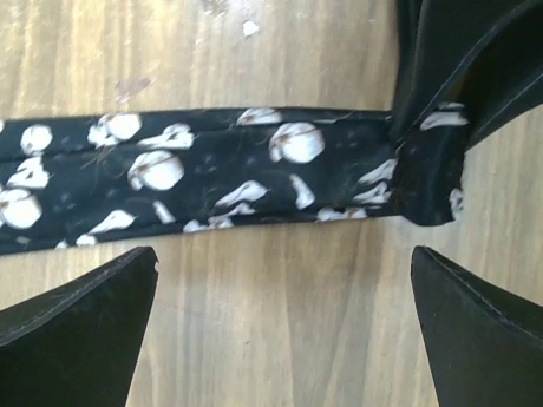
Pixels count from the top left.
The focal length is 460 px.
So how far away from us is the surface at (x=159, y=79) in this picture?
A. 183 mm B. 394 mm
A
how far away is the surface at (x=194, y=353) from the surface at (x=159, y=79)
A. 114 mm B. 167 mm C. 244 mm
A
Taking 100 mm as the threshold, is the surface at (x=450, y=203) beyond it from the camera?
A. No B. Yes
B
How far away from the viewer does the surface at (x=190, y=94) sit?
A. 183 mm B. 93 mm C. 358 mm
A
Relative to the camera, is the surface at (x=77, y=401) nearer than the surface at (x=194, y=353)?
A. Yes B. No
A
